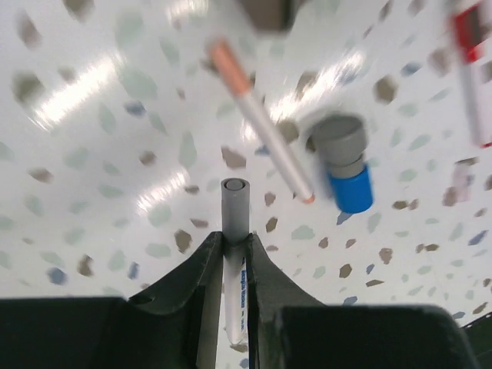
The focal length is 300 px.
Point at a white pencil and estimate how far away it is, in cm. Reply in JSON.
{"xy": [226, 63], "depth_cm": 17.1}
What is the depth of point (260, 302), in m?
0.067
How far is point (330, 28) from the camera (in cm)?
17.7
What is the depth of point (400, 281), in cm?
28.9
